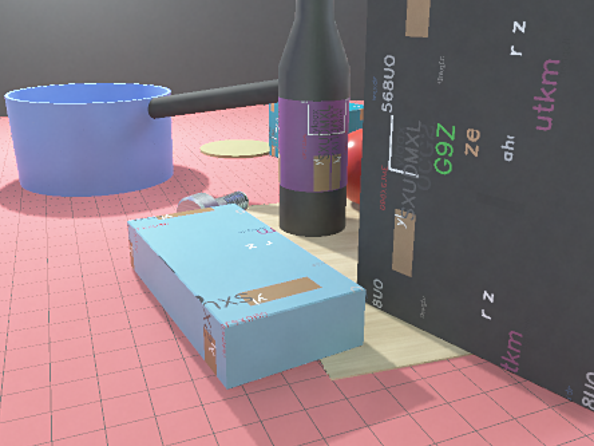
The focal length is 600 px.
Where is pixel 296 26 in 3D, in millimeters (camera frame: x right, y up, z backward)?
(0, 156, -475)

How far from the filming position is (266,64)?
1.193m

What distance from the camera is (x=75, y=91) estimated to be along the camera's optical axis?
29.02 inches

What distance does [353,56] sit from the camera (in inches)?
49.44

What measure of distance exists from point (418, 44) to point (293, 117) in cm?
17.7

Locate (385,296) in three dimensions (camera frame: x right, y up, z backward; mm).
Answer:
(57, -47, -382)

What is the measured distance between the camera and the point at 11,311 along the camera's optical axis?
39.3 cm

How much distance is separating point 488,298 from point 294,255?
12.2 cm

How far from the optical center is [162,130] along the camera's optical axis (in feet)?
2.159

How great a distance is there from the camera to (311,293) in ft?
1.084

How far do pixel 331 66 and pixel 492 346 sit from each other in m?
0.251

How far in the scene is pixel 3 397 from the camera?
0.308 metres

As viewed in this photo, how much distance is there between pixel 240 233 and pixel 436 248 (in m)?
0.141

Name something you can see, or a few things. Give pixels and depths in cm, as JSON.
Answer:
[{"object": "bottle", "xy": [313, 106], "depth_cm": 47.6}, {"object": "box", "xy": [538, 127], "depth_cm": 27.9}, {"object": "pot", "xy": [107, 133], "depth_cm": 60.8}]

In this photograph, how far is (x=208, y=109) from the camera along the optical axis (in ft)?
1.975
